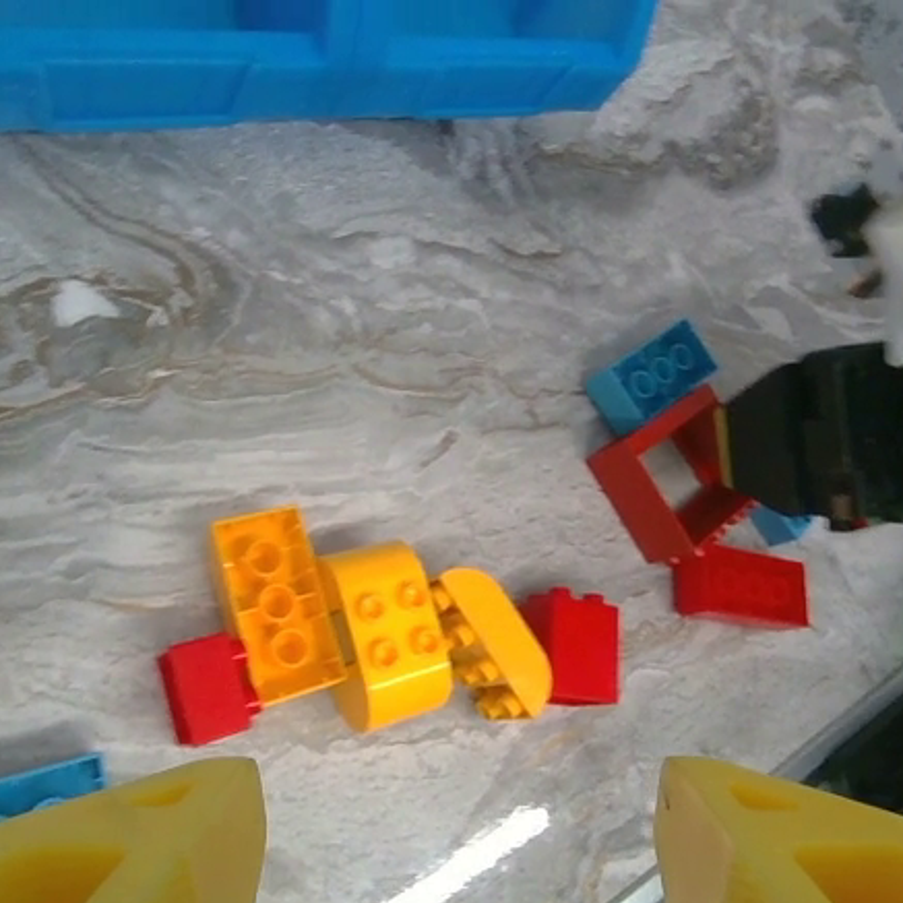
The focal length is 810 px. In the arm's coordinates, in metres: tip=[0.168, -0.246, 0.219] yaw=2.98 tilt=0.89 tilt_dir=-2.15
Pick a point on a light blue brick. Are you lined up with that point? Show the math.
Light blue brick: at (633, 391)
Going straight down, the gripper lands at: (180, 787)
Offset right in the picture ≈ 0.178 m
Offset up in the picture ≈ 0.172 m
Picture right, in the arm's axes = (cos(yaw), sin(yaw)) = (cos(2.98), sin(2.98)) = (-0.987, 0.161)
Picture up, in the arm's axes = (-sin(yaw), cos(yaw)) = (-0.161, -0.987)
Move = offset right * picture right + offset up * picture up = 0.178 * (-0.987, 0.161) + 0.172 * (-0.161, -0.987) = (-0.203, -0.141) m
Target = tip + move = (0.168, -0.246) + (-0.203, -0.141) = (-0.035, -0.387) m
Length of the move = sqrt((-0.203)^2 + (-0.141)^2) = 0.247 m
Lined up (within 0.02 m)? 0.247 >= 0.02, so no
